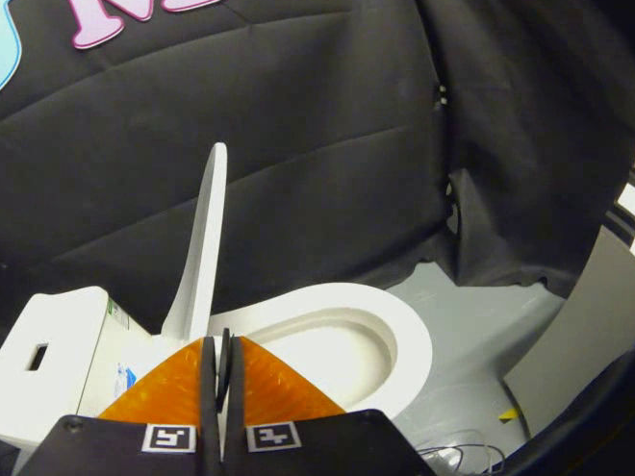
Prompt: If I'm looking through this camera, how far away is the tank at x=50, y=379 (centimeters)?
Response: About 25.3 cm.

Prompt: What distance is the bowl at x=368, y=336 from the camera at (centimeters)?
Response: Approximately 57.3 cm.

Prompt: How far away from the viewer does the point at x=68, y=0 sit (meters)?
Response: 0.301 m or so.

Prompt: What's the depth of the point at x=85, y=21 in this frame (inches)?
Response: 13.9 in from the camera.

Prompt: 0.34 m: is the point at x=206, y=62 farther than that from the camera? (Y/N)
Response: Y

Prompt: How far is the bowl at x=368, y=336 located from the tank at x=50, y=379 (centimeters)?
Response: I'd say 52.5 cm.

